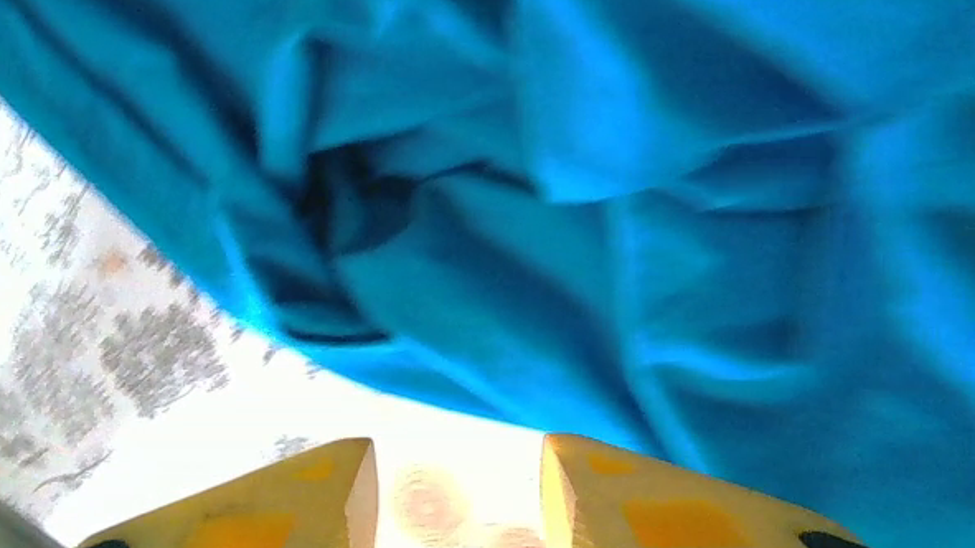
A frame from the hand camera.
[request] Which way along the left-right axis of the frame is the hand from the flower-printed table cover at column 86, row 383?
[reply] Right.
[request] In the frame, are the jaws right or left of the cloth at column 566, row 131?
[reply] Left.
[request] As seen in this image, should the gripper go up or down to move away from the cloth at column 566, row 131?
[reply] Down.
